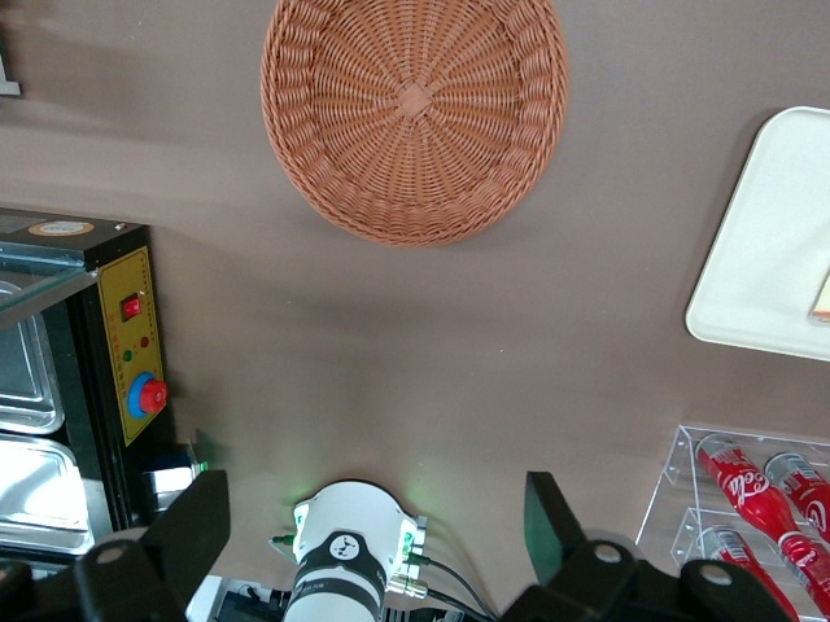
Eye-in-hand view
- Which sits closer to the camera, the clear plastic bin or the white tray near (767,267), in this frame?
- The white tray
